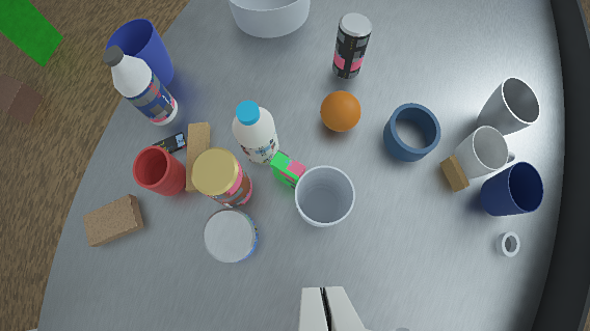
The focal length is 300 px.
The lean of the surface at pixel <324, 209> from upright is 90°.
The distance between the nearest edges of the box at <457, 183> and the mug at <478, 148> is 0.6 centimeters.
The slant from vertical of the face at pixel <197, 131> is 90°.
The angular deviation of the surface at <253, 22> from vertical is 3°.
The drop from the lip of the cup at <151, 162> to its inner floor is 7.0 centimeters.
